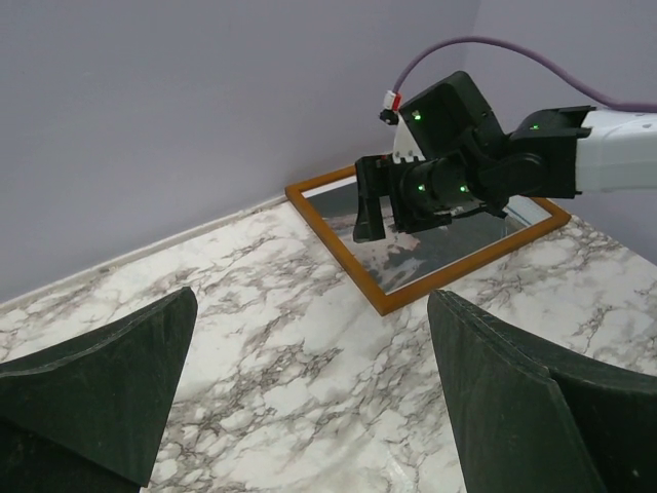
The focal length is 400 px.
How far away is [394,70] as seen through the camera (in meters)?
0.78

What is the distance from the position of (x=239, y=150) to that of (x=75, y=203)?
264 millimetres

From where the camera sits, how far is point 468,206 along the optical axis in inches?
15.72

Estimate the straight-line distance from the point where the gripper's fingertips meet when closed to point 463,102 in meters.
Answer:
0.28

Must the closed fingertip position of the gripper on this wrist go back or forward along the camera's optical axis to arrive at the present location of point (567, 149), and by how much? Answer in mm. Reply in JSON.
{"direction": "forward", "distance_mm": 163}

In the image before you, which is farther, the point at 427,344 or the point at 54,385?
the point at 427,344

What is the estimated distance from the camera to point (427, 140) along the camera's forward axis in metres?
0.38

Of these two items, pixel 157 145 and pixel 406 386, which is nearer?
pixel 406 386

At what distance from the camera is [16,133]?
48.8 centimetres

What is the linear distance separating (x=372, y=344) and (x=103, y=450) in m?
0.51

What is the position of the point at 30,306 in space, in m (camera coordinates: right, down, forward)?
(-0.458, 0.084, 0.605)

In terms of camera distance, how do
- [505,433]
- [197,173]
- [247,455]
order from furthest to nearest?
[197,173], [247,455], [505,433]

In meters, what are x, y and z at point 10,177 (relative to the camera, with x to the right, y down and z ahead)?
(-0.415, -0.096, 0.515)

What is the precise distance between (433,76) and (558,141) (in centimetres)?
62.2

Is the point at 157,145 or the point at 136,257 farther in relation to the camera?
the point at 136,257

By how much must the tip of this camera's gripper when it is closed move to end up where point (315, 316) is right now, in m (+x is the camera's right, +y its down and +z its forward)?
(-0.017, 0.079, 0.454)

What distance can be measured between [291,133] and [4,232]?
0.46m

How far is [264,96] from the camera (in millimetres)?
653

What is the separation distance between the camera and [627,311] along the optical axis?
2.041 ft

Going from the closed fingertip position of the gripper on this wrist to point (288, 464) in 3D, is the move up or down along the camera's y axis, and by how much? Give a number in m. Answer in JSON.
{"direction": "down", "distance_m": 0.227}

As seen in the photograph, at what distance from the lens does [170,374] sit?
0.415ft

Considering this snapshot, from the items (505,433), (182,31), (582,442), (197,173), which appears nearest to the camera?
(582,442)

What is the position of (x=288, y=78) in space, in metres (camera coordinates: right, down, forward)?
(-0.070, -0.284, 0.658)

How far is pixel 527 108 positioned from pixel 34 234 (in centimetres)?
90.2

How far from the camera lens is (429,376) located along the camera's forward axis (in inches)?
21.30

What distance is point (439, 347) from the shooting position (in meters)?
0.14

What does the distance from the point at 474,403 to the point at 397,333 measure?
491 mm
